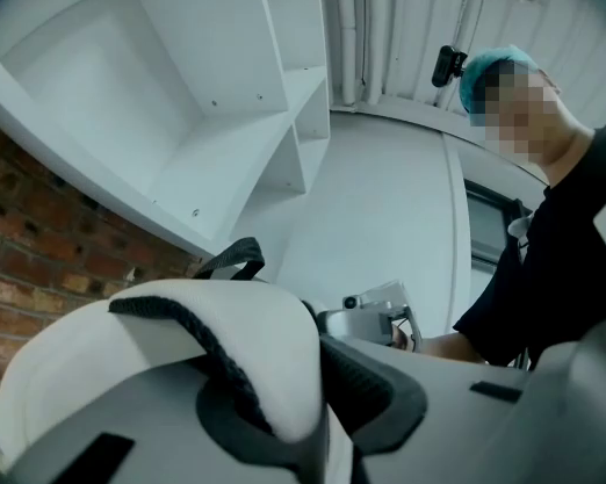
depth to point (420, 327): 64.1 cm
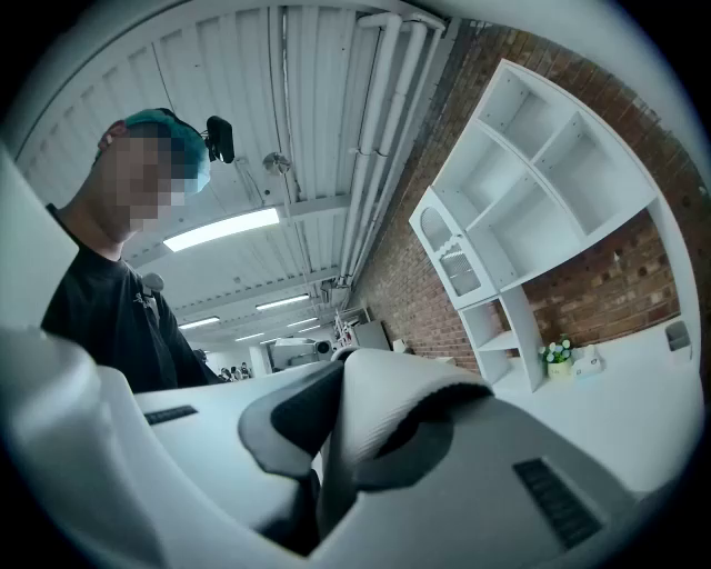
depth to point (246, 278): 292.6 cm
